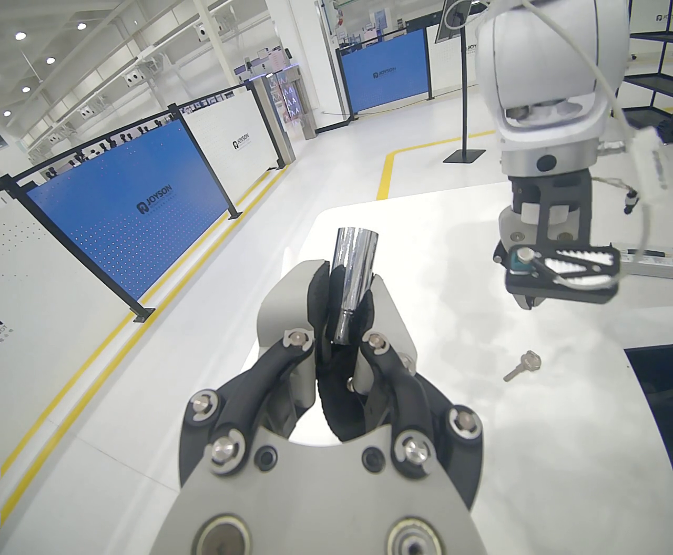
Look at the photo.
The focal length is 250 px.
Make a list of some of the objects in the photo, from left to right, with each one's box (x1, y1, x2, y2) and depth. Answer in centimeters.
1. blue barrier panel: [28, 121, 228, 300], 192.4 cm
2. white barrier panel: [184, 89, 278, 203], 293.4 cm
3. blue barrier panel: [342, 29, 428, 112], 416.8 cm
4. white barrier panel: [427, 14, 480, 96], 377.0 cm
5. black monitor stand: [443, 26, 485, 163], 222.5 cm
6. metal key: [503, 351, 541, 382], 33.6 cm

